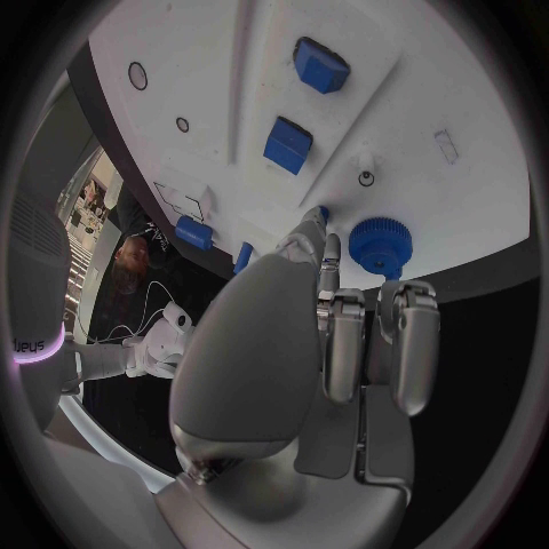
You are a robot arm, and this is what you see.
Let me know how far beyond pixel x=304, y=198 pixel x=152, y=187 sits along the viewing direction. Answer in cm. Leave out the unit. 6.2
Say whether pixel x=287, y=114 sits closer to the lens than pixel x=215, y=252 does. Yes.
Need depth of the gear @ x=383, y=243 from the camera. Answer in cm. Leave out the unit. 11.0
whether pixel x=372, y=231 is farther from the viewer than pixel x=207, y=231 No.
What's the distance to pixel x=405, y=229 from the camera position? Answer in cm. Leave out the unit. 10.0
How far are the gear @ x=383, y=243 and pixel x=372, y=231 from each other? Answer in cm. Leave out the unit. 1.3
